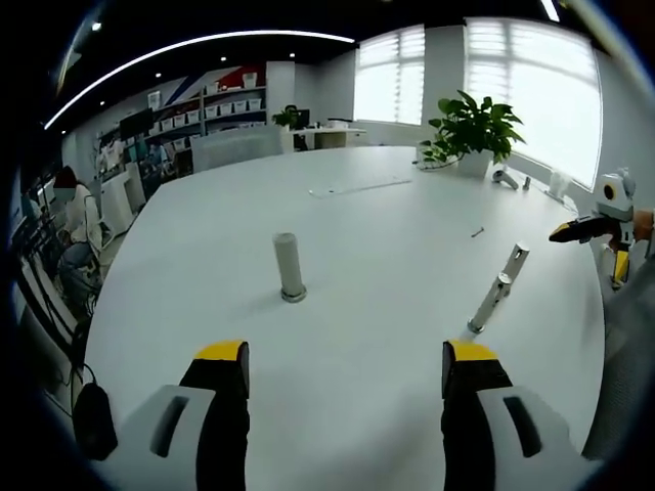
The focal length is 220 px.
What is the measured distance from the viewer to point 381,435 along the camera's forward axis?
10.3 centimetres

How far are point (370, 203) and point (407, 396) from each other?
0.350 metres

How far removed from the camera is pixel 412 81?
7.609 feet

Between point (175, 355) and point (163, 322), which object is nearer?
point (175, 355)

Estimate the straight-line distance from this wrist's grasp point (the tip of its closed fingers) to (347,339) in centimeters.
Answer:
5.8

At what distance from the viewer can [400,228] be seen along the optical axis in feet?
1.088

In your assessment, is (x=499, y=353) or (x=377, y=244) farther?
(x=377, y=244)

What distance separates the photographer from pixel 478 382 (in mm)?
64

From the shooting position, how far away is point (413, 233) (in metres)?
0.319

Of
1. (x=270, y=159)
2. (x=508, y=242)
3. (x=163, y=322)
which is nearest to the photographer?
(x=163, y=322)

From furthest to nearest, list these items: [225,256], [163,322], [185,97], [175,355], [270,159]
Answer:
[185,97]
[270,159]
[225,256]
[163,322]
[175,355]

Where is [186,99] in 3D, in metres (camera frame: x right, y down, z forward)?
(-3.198, -3.125, 2.800)

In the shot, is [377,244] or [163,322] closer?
[163,322]

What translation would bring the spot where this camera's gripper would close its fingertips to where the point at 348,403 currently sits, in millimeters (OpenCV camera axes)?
(2, 48, 9)

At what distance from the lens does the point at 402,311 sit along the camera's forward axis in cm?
19.7

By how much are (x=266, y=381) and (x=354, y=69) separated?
4650 millimetres

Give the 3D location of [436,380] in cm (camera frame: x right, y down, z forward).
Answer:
(7.4, 10.1, 13.5)

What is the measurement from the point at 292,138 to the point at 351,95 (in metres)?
2.021

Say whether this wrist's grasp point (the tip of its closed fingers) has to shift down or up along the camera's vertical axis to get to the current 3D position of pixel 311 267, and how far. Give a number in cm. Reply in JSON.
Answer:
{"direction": "up", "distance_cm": 3.9}

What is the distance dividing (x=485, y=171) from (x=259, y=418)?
993 mm

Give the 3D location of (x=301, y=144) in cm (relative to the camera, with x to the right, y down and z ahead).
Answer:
(-67.3, -179.4, 334.1)

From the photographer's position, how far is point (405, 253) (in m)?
0.276

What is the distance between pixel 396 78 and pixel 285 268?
367.0cm

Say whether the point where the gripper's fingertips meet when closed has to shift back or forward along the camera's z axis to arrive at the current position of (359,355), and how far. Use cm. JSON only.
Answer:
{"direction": "forward", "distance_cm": 4.3}

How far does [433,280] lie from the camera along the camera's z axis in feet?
0.760

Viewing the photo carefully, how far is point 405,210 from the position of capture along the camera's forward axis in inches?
15.46

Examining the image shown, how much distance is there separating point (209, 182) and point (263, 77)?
4726 mm
